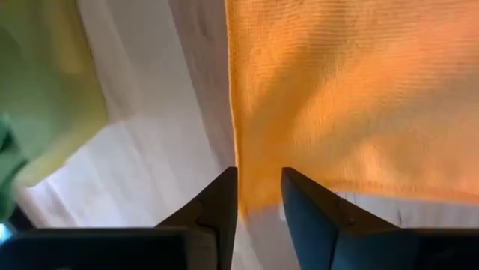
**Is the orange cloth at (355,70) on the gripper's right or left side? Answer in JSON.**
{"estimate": "right"}

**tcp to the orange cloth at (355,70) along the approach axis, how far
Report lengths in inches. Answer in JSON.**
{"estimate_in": 1.3}

